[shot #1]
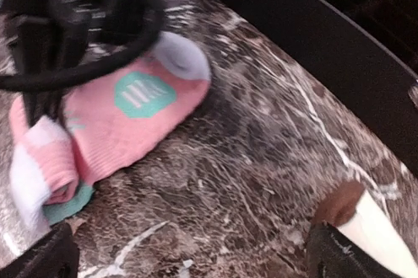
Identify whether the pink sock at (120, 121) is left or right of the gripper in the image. Left
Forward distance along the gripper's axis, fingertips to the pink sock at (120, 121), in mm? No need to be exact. 118 mm
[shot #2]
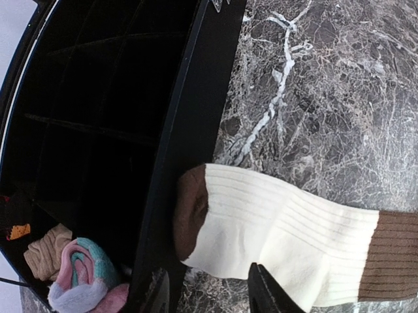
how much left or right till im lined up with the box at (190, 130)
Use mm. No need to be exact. Left by 11 mm
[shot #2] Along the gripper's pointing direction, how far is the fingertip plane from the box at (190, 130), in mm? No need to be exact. 69 mm
